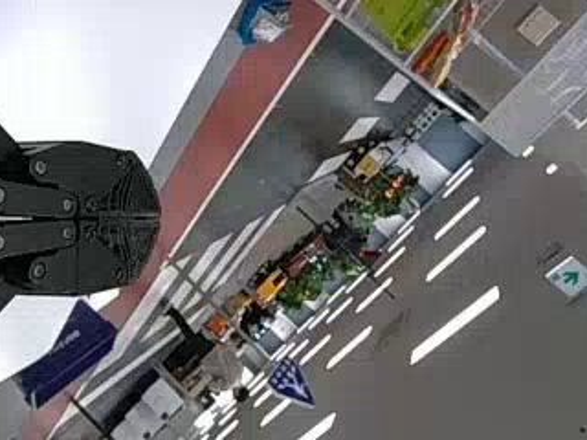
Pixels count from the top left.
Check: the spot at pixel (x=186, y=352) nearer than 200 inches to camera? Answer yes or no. No.
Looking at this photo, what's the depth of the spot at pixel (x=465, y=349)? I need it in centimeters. 368.1 centimeters.
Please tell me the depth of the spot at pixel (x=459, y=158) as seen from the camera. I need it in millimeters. 13364 millimeters.
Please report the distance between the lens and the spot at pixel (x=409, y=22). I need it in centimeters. 143.6 centimeters.
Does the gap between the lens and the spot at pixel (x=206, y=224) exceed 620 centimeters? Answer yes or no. No.
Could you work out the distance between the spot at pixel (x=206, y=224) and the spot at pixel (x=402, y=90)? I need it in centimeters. 557.5 centimeters.
